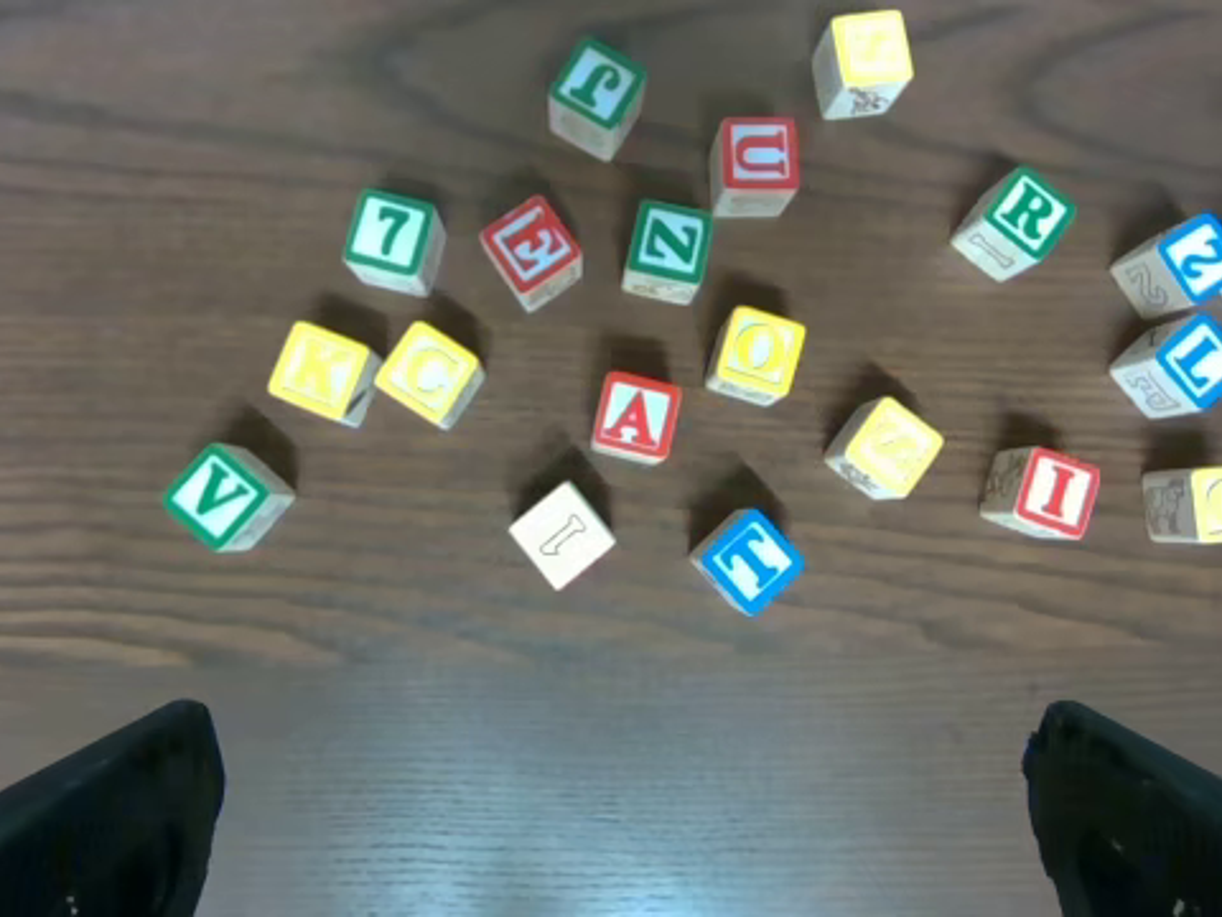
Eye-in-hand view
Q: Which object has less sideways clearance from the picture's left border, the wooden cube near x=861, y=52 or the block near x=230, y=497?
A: the block
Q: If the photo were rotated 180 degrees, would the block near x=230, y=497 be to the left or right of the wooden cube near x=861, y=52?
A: right
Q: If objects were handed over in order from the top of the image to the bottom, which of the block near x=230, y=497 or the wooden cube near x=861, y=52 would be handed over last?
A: the block
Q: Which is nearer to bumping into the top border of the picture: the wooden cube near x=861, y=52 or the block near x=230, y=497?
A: the wooden cube
